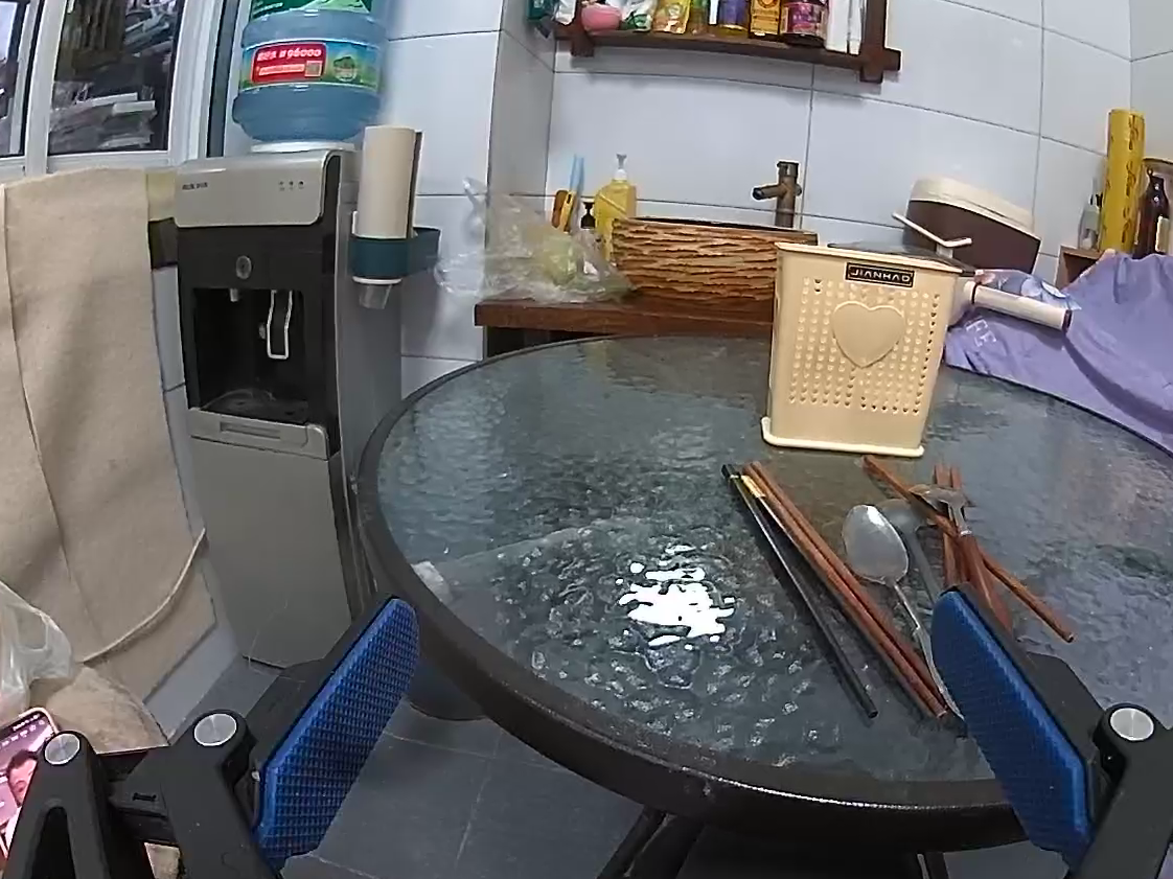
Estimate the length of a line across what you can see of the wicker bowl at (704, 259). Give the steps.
Physical span: about 12.5 cm
Opposite edges: (711, 297), (716, 222)
Span in the image = sqrt((716 - 711)^2 + (297 - 222)^2) = 75 px
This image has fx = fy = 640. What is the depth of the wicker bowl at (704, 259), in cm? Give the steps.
Distance from the camera = focal length * physical span / span in the image = 640 * 12.5 / 75 = 106.7 cm
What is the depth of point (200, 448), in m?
0.877
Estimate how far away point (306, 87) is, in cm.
76.1
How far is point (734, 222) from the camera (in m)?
1.417
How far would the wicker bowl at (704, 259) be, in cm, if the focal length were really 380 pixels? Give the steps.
Distance from the camera = focal length * physical span / span in the image = 380 * 12.5 / 75 = 63.3 cm
